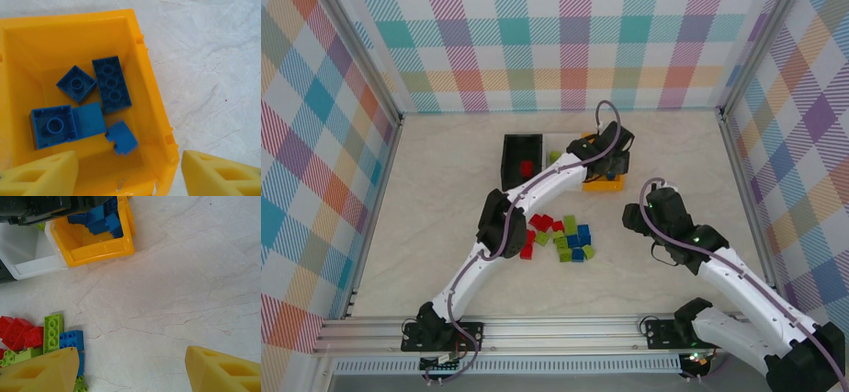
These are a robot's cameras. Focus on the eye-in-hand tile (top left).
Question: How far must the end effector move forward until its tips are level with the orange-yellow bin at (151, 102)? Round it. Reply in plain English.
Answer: Projected onto the approach axis, the distance from the fingertips to the orange-yellow bin at (151, 102) comes to 2 inches.

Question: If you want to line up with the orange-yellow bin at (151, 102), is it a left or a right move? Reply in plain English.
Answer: From the hand's current position, the orange-yellow bin at (151, 102) is to the right.

